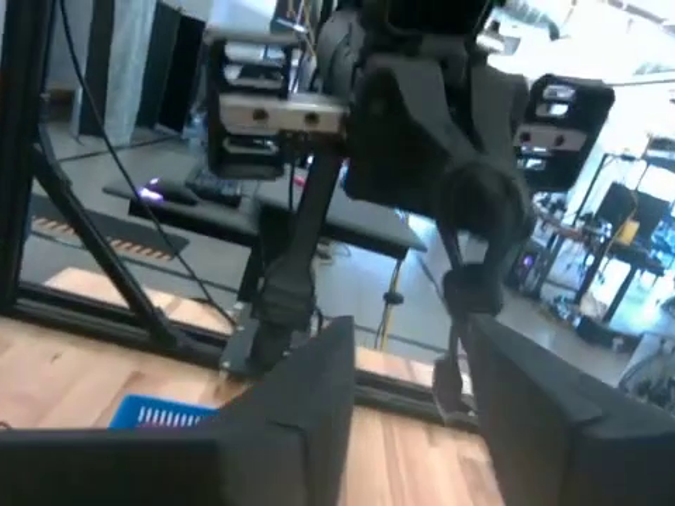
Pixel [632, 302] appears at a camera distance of 464.1 cm.
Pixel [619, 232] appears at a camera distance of 443.4 cm.
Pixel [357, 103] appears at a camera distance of 17.4 cm.
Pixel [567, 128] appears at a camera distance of 21.5 cm.
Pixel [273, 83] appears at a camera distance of 18.1 cm.
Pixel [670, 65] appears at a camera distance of 418.1 cm.
